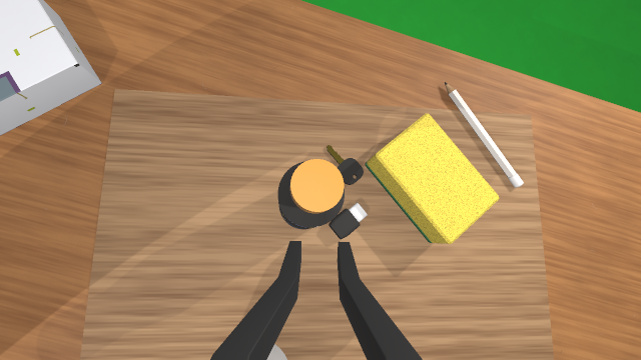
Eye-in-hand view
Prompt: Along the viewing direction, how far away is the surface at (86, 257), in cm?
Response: ~27.6 cm

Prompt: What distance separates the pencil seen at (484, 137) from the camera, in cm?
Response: ~32.7 cm

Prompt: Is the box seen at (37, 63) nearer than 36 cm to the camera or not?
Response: yes

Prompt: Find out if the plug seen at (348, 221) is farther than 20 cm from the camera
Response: yes

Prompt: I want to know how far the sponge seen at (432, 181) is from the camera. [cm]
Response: ~27.8 cm

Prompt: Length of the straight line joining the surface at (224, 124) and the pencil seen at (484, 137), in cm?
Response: ~25.2 cm

